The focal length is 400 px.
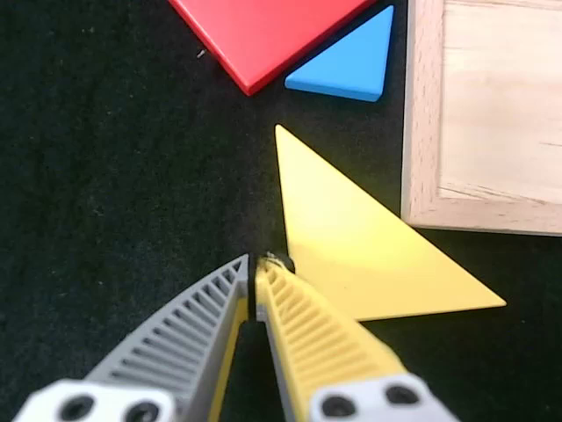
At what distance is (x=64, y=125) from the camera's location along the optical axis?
5.69 inches

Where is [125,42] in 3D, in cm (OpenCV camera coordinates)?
(-5.4, -6.0, 14.8)

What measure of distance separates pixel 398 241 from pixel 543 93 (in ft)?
0.259

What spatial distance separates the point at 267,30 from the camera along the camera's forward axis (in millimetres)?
142

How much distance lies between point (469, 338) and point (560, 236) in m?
0.048

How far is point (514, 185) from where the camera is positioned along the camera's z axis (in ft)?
0.450

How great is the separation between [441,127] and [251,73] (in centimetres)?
6.9

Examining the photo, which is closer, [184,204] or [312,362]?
[312,362]

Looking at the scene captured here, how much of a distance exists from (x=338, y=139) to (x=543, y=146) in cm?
7.2

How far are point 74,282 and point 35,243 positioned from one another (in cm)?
2.0

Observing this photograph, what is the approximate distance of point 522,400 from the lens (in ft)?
0.442

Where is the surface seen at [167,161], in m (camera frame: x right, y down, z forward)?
(-0.037, -0.016, 0.143)

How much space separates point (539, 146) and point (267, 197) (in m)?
0.098

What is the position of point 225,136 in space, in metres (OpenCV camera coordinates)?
(-0.017, -0.025, 0.144)

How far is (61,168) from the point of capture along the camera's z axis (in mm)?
143

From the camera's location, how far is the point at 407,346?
136mm

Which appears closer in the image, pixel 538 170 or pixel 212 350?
pixel 212 350

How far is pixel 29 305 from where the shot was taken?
0.138m

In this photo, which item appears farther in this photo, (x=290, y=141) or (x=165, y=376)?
(x=290, y=141)

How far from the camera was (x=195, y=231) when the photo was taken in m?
0.140

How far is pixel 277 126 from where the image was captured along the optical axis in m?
0.142
